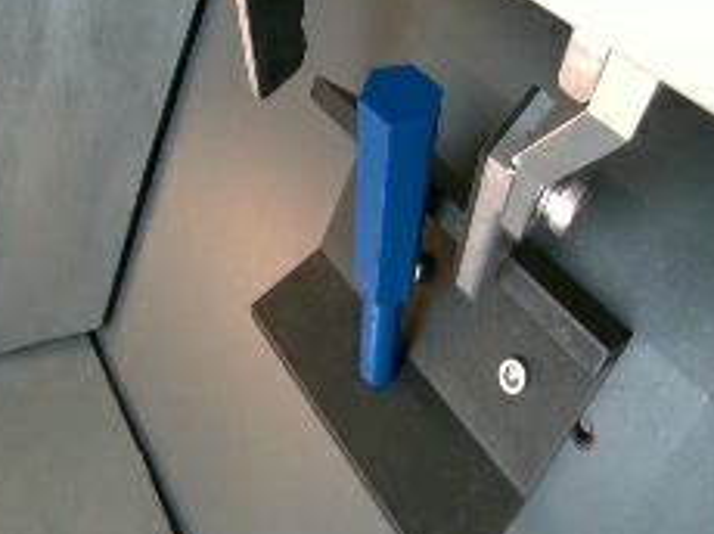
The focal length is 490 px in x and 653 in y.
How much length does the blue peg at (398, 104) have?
roughly 9.5 cm
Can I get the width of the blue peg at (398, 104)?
roughly 1.8 cm
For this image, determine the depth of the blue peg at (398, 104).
roughly 12.3 cm
